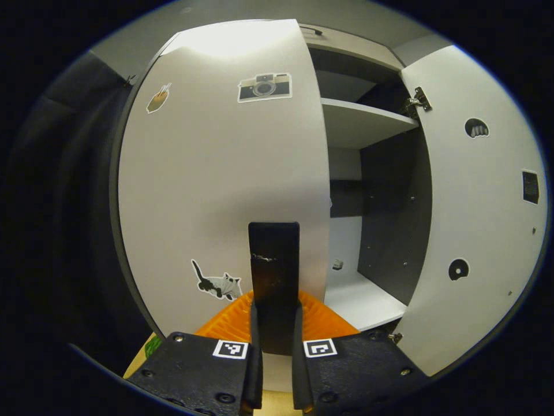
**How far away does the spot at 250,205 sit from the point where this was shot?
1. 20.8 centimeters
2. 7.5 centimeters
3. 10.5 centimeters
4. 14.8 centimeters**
4.

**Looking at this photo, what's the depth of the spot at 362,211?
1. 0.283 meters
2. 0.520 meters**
2.

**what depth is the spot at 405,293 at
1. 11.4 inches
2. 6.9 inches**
1.

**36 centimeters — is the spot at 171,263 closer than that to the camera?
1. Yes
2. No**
1.

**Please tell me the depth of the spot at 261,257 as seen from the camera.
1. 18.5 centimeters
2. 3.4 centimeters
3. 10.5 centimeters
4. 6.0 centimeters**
3.

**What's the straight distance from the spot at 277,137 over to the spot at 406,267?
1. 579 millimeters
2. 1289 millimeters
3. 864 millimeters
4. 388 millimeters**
4.

